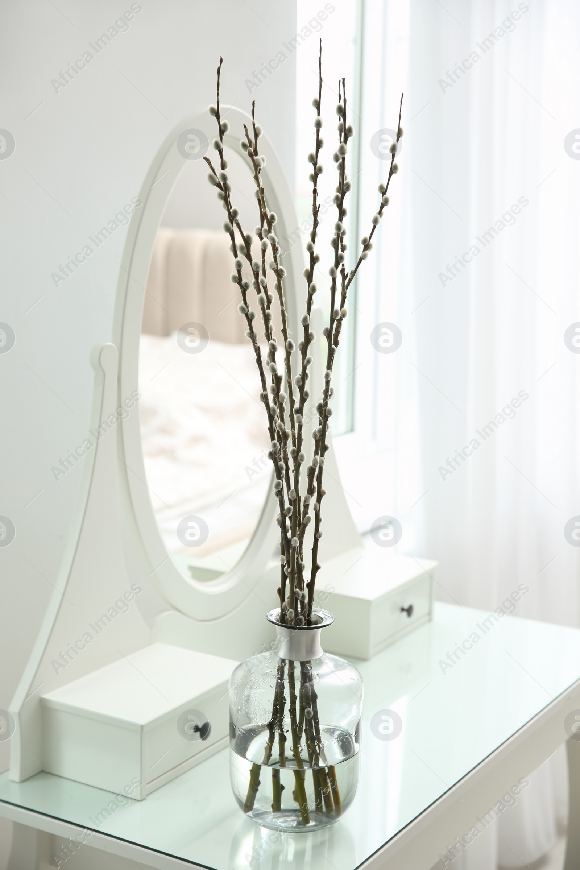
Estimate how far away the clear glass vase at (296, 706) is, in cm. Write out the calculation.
Opposite edges: (278, 608), (278, 829)
Real span ≈ 23.8 cm
Apparent span = 829 − 608 = 221 px
Focal length ≈ 2140 px
Depth = focal length × real span / apparent span = 2140 × 23.8 / 221 = 230.5 cm
